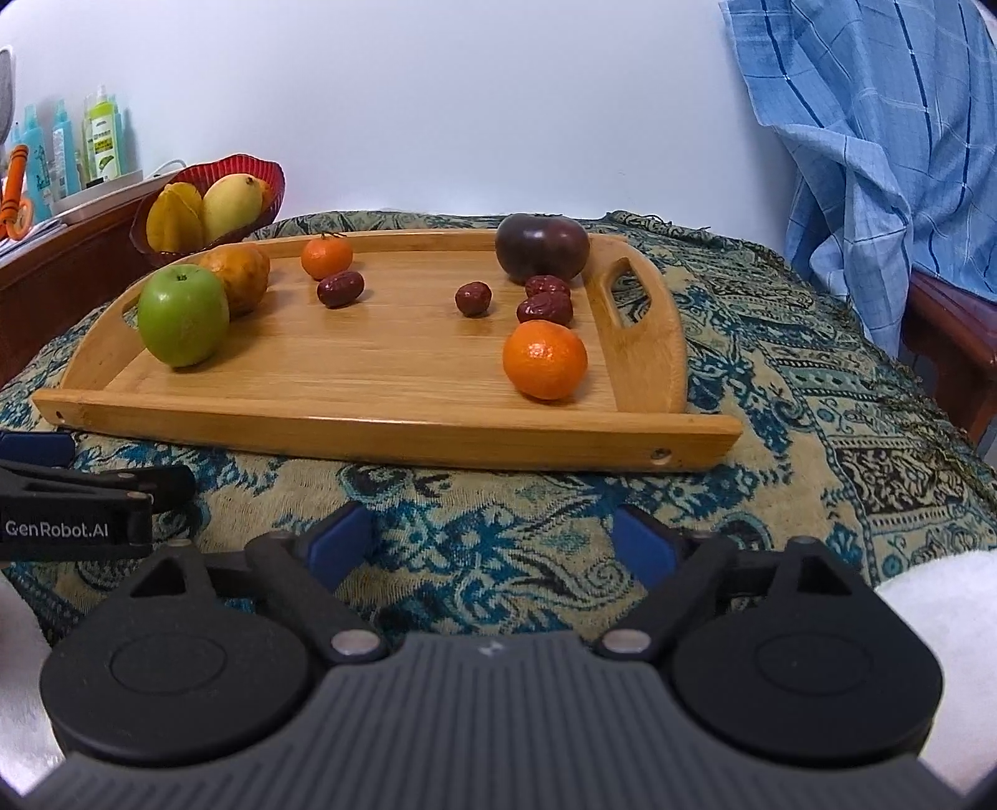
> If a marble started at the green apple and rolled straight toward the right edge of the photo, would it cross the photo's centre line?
yes
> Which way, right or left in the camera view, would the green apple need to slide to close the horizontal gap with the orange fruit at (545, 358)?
right
